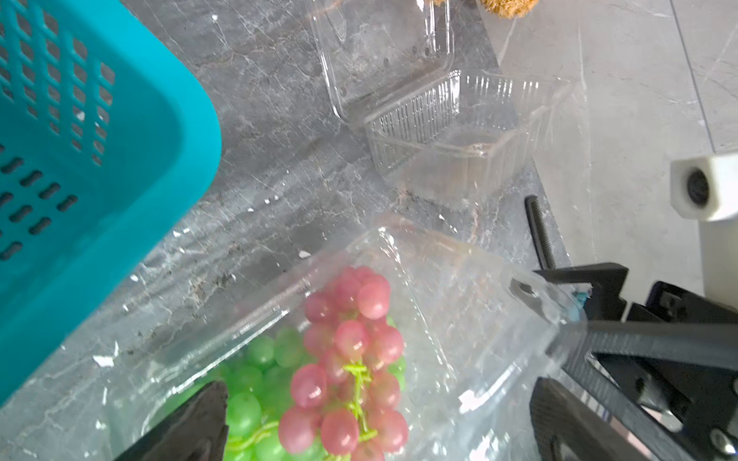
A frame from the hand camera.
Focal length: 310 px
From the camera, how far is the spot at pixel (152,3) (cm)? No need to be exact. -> Somewhere near 21 centimeters.
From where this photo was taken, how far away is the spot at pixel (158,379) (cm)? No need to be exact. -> Roughly 19 centimeters from the viewpoint.
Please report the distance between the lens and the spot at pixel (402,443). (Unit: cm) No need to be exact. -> Roughly 17 centimeters.
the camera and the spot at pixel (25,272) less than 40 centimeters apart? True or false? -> True
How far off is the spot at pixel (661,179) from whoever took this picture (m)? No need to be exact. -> Close to 0.42 meters.
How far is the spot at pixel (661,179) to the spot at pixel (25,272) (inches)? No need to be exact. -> My estimate is 25 inches.
